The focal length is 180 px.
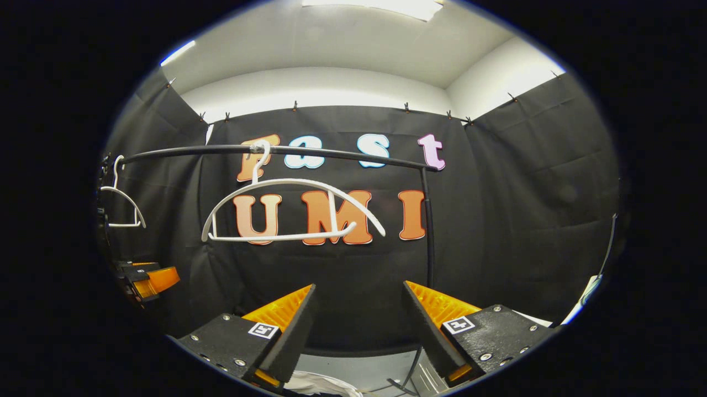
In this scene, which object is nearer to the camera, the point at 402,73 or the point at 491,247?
the point at 491,247

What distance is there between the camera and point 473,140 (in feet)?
3.786

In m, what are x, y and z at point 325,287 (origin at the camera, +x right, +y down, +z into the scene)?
(-0.167, 0.542, 0.881)

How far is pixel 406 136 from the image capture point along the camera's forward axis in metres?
1.140

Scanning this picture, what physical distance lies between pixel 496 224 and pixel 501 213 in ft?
0.316

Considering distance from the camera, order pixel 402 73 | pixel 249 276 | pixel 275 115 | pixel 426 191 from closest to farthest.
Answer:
pixel 426 191
pixel 249 276
pixel 275 115
pixel 402 73

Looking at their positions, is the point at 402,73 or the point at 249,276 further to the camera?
the point at 402,73

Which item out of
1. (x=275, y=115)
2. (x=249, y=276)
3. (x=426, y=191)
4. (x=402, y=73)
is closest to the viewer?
(x=426, y=191)

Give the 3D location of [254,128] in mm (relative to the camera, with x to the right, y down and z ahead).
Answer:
(-734, -624, 1039)

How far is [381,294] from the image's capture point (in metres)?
0.903

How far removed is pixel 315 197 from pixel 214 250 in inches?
31.54

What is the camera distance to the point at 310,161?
3.362ft

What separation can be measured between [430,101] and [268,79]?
186.8 cm

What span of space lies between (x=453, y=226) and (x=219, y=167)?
163.2 cm

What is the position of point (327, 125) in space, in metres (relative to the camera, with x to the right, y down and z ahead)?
(-0.190, -0.609, 1.106)

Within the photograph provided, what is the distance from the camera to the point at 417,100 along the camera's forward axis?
1.636 metres

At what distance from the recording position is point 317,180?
1004 mm

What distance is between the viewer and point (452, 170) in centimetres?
110.4

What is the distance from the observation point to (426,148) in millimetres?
1122

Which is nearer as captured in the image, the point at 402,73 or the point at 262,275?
the point at 262,275

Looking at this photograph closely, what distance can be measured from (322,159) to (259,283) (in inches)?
37.59

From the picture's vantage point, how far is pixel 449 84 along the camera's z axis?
1.740m

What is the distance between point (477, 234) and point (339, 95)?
176.7 centimetres
